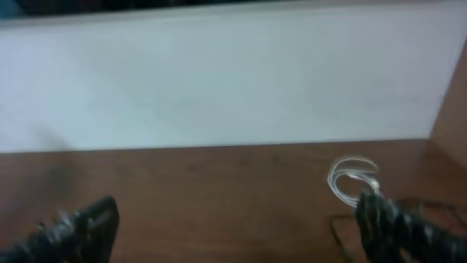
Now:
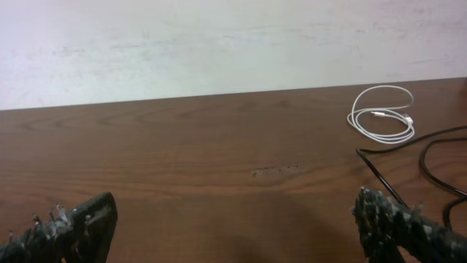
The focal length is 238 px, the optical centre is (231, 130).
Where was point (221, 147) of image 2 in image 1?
[224, 202]
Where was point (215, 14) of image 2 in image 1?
[222, 83]
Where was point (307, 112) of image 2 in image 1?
[295, 169]
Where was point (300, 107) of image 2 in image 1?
[289, 163]
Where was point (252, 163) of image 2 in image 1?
[249, 220]
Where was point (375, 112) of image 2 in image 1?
[350, 175]
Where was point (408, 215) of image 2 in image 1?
on the gripper
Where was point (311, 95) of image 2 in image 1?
[299, 150]
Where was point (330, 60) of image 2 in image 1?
[316, 121]
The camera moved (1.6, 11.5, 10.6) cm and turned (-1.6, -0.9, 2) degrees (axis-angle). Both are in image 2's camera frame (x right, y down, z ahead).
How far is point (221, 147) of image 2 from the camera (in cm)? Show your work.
In image 1: (224, 202)
Lens distortion: small
With the camera's turn undone = (224, 202) rotated by (1.6, 0.9, -2) degrees = (230, 195)
Disparity in y = 195 - 147 = 48 px
Pixels from centre = 195 - 130 = 65 px
Depth = (focal length * move down - pixels from centre * move ahead) / disparity = (238 * 11.5 - 65 * 10.6) / 48 = (2737 - 689) / 48 = 2048 / 48 = 42.7 cm
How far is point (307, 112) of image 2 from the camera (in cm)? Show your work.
In image 1: (295, 169)
Lens distortion: small
With the camera's turn undone = (295, 169) rotated by (1.6, 0.9, -2) degrees = (300, 160)
Disparity in y = 160 - 112 = 48 px
Pixels from centre = 160 - 130 = 30 px
Depth = (focal length * move down - pixels from centre * move ahead) / disparity = (238 * 11.5 - 30 * 10.6) / 48 = (2737 - 318) / 48 = 2419 / 48 = 50.4 cm
